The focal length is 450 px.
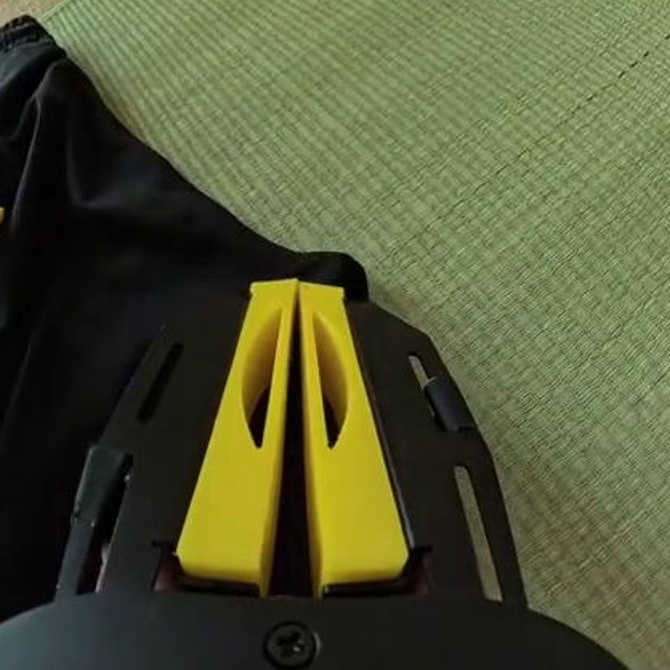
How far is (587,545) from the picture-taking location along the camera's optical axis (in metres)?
0.13

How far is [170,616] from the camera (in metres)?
0.05

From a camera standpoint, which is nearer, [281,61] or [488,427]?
[488,427]

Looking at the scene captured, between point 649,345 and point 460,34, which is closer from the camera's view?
point 649,345

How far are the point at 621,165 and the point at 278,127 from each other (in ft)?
0.50

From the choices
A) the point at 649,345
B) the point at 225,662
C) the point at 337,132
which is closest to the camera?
the point at 225,662

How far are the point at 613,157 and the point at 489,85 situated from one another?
64 millimetres

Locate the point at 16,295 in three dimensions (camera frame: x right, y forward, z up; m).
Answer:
(-0.149, 0.177, 0.016)

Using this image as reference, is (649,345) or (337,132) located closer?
(649,345)

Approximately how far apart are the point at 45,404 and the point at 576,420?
206mm

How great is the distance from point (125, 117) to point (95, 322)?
0.421ft

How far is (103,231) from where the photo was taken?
0.18 meters

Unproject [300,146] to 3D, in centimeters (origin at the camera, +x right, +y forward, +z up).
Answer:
(-1.5, 18.9, 8.4)

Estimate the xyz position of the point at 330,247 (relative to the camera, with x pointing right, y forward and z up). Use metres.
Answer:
(-0.001, 0.175, 0.034)

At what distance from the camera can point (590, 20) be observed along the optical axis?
0.17 meters

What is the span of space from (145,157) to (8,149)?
0.09 m

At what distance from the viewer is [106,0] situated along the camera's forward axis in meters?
0.26

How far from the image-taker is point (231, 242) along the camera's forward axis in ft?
0.55

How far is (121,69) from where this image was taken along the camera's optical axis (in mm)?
230

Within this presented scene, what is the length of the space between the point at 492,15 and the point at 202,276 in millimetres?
196

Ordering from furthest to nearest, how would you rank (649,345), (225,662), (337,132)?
(337,132) > (649,345) > (225,662)

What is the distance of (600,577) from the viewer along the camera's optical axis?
124mm

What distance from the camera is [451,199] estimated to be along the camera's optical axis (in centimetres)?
17.0
